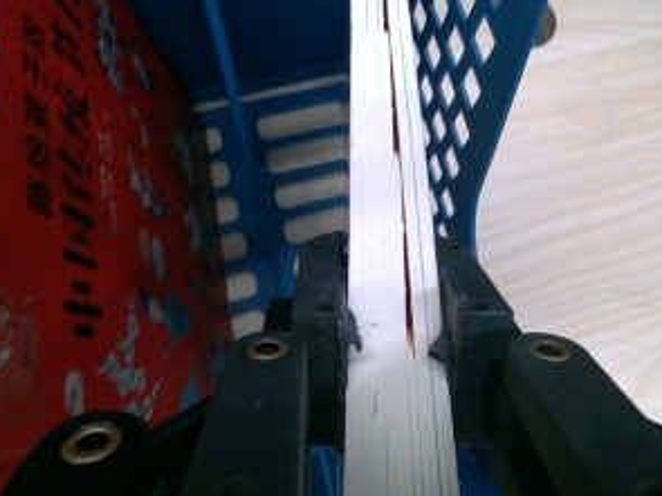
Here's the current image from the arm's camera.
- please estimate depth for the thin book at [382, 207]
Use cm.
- I'd say 10.6 cm.
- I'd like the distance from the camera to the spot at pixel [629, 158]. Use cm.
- 32.5 cm from the camera.
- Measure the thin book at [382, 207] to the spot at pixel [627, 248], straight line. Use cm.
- About 27.0 cm, straight-line.
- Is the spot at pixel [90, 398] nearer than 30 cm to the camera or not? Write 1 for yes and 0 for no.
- 1
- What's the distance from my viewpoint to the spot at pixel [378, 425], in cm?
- The spot at pixel [378, 425] sits about 7.9 cm away.
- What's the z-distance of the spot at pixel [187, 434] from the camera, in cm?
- I'd estimate 6.7 cm.
